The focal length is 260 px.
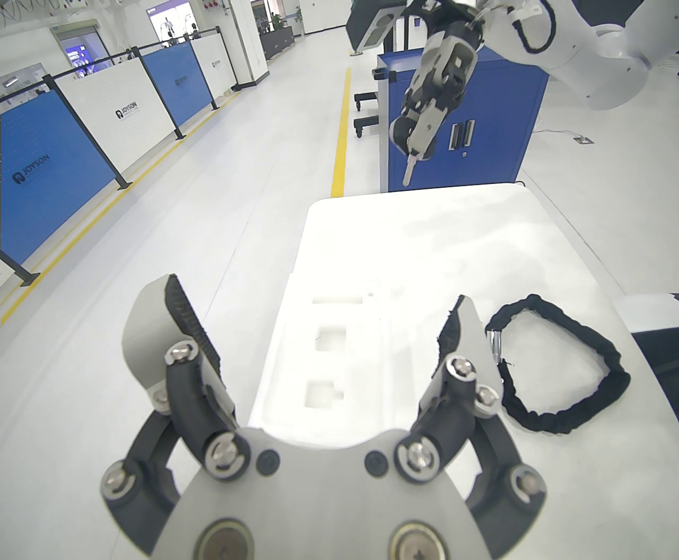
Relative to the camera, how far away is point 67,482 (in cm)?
88.5

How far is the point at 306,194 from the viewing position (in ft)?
6.535

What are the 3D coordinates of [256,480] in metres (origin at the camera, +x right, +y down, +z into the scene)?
(-0.015, 0.043, 0.054)

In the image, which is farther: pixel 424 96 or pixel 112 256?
pixel 112 256

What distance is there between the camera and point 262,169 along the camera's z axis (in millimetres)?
2438

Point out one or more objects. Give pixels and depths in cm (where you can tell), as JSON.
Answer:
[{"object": "blue barrier panel", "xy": [48, 175]}, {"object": "white barrier panel", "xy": [114, 121], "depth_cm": 270.1}]

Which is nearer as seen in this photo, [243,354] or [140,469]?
[140,469]

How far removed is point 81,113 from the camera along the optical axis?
7.679 ft

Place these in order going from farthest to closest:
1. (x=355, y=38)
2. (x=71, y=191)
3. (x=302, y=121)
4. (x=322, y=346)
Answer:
(x=302, y=121)
(x=71, y=191)
(x=322, y=346)
(x=355, y=38)

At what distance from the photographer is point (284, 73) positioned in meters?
5.539

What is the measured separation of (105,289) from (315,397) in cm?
197.6

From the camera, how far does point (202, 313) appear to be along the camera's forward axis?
1.365 meters

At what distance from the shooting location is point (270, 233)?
1.743m

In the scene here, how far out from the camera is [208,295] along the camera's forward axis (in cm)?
145.5

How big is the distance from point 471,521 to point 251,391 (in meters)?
1.114

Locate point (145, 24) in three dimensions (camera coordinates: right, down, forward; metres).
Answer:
(-3.235, -4.684, 4.057)

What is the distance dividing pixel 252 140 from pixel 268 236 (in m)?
1.993

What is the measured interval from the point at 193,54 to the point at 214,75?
23.43 inches
